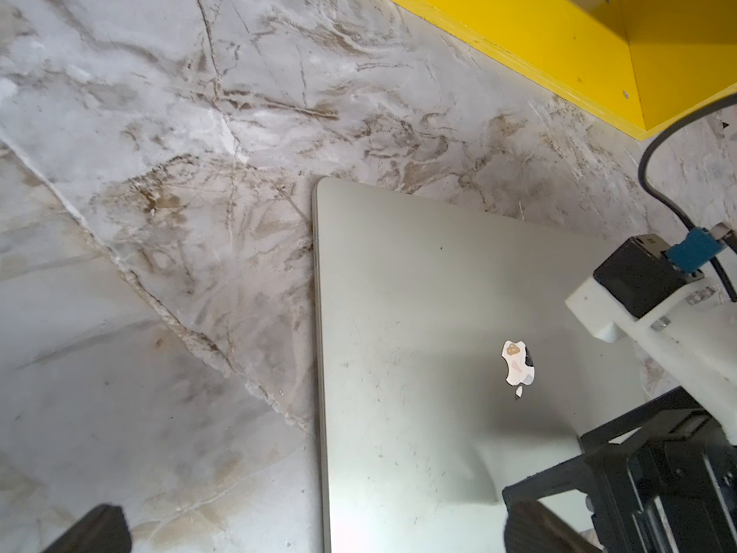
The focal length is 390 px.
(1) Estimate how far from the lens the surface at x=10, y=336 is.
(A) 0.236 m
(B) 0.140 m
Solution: B
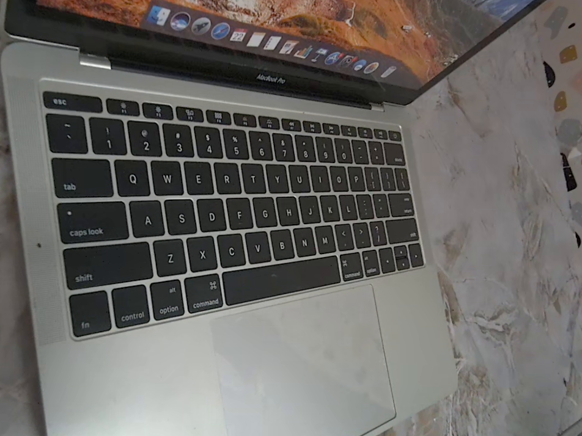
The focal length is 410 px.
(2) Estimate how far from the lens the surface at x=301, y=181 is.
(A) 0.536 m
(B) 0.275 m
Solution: B
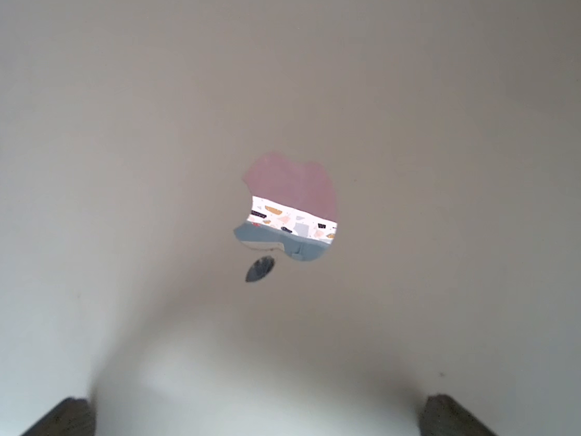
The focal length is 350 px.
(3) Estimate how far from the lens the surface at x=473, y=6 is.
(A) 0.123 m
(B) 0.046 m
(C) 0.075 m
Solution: A
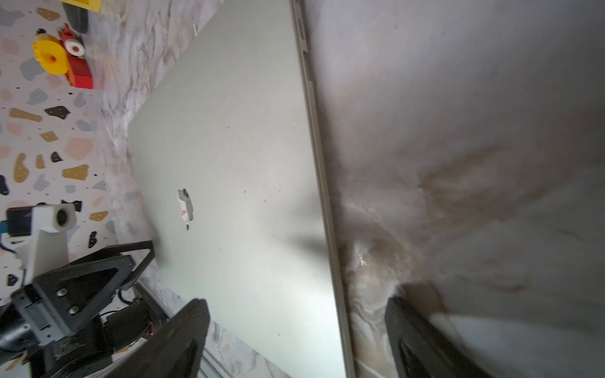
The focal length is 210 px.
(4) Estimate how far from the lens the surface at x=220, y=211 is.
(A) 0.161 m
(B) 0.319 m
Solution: A
